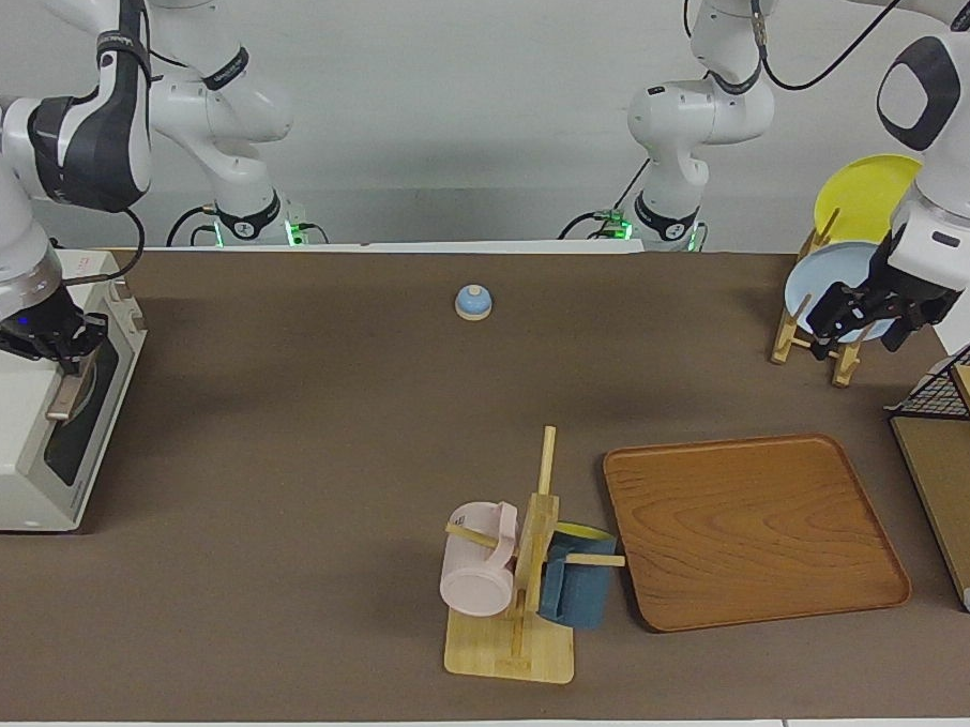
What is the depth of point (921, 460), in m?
0.986
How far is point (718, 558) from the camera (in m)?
0.898
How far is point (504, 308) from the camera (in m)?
1.168
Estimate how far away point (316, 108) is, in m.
1.672
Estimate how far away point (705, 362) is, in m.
1.101
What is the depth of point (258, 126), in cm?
110.2
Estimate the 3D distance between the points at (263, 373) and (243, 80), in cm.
46.9
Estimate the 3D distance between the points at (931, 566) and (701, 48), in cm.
83.1
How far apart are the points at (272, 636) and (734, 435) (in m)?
0.728
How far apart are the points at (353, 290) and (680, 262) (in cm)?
60.9
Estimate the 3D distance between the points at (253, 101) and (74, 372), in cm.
52.7
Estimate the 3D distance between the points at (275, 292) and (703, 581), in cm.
83.5
